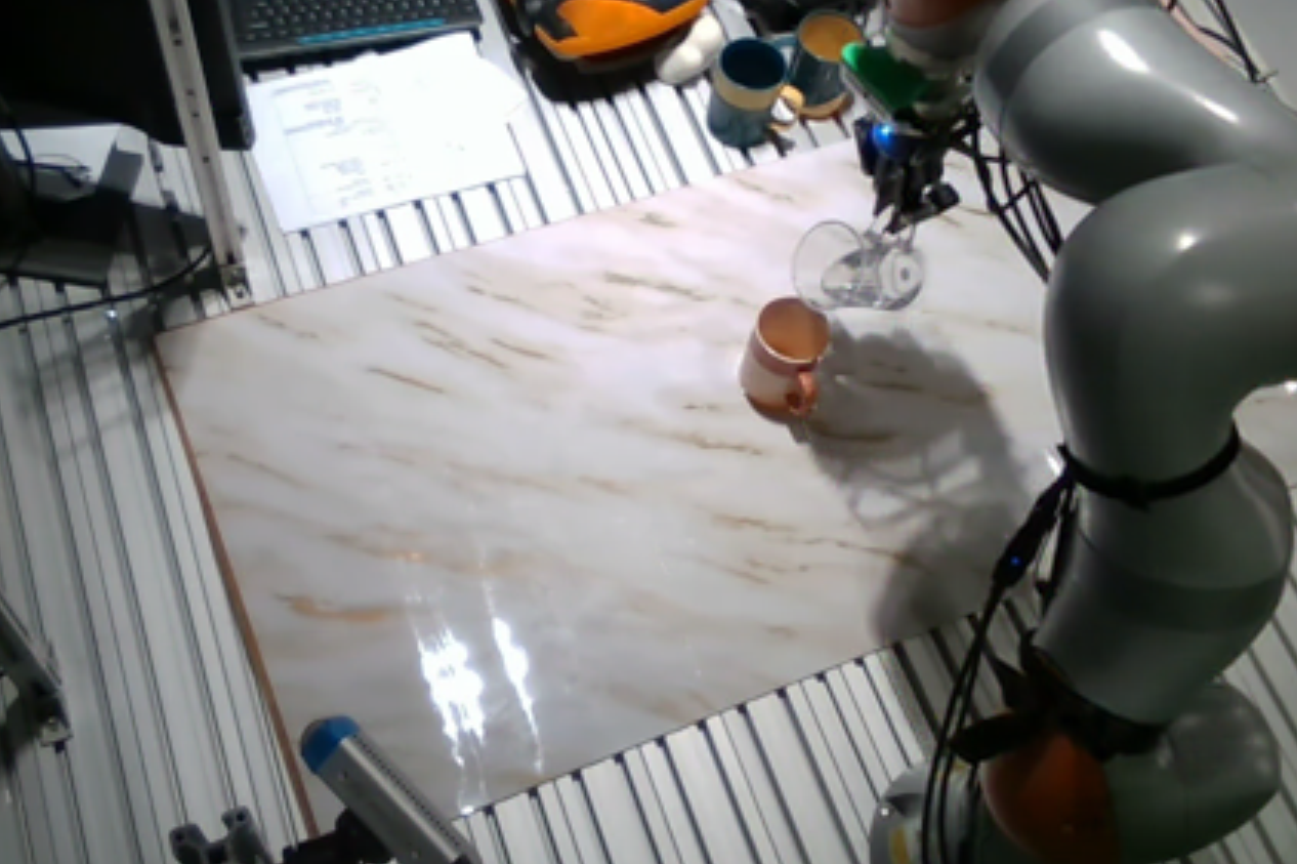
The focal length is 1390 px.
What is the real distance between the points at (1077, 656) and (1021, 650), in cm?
5.7
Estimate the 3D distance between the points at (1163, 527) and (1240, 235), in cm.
18.9
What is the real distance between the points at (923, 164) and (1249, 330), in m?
0.546
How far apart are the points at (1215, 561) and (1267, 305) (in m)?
0.174
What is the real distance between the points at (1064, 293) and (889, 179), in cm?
58.0
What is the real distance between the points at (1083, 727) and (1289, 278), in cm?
32.9
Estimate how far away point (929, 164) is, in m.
1.276
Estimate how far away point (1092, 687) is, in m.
0.930
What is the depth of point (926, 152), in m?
1.259
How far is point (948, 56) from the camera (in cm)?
113.4
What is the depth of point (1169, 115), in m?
0.873
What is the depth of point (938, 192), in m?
1.293
